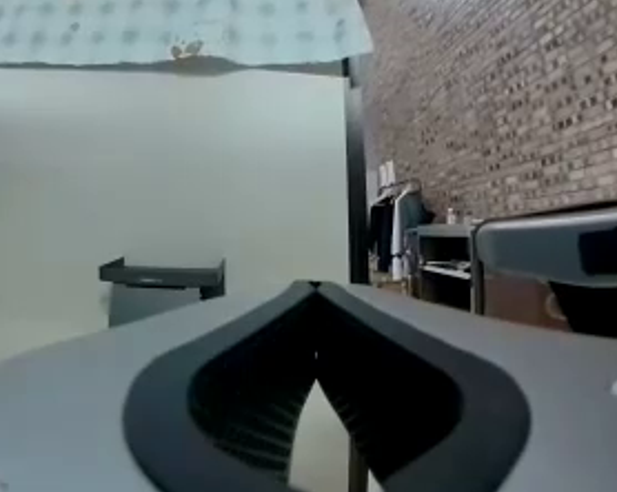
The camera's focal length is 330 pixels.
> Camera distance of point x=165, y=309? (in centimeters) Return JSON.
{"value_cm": 47.5}
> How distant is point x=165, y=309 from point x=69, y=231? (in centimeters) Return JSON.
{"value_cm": 25.5}
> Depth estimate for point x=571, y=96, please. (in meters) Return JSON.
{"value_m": 1.439}
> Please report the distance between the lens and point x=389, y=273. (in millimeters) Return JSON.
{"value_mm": 3250}
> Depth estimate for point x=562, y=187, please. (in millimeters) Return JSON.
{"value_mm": 1658}
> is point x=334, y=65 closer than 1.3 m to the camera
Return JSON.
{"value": true}
